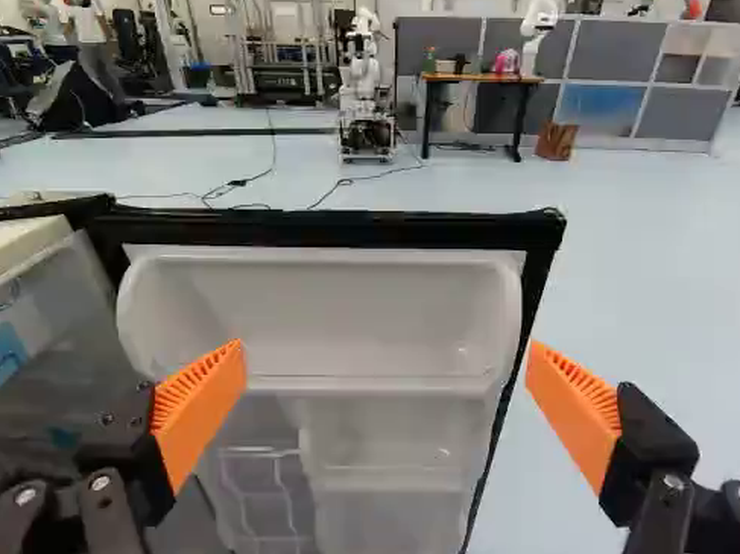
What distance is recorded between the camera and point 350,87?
2980mm

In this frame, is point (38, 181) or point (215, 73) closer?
point (38, 181)

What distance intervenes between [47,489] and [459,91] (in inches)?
154.27

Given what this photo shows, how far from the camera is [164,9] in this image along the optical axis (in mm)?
6666

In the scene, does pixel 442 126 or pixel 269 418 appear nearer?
pixel 269 418

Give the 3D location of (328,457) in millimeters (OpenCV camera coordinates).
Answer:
(-51, 231, 468)

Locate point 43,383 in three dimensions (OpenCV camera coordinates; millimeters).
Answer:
(-430, 140, 494)

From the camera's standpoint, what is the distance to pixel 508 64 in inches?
116.62

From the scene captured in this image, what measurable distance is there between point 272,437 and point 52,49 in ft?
19.513

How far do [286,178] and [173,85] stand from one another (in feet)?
19.108

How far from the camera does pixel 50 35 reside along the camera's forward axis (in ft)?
14.113

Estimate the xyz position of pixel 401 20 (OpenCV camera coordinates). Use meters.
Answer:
(0.283, -2.253, 3.105)

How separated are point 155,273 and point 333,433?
0.266 m

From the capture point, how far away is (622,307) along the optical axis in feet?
5.040

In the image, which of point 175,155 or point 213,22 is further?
point 213,22

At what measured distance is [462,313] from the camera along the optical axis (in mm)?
375

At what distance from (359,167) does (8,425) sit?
288.3cm

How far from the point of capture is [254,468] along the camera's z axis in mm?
473

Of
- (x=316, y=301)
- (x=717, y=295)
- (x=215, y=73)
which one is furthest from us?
(x=215, y=73)

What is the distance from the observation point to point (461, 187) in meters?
2.743

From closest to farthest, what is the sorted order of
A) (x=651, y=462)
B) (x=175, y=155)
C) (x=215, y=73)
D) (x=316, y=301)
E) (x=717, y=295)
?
(x=651, y=462), (x=316, y=301), (x=717, y=295), (x=175, y=155), (x=215, y=73)

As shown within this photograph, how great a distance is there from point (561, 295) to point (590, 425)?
1696 mm

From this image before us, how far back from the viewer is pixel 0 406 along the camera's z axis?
21.19 inches
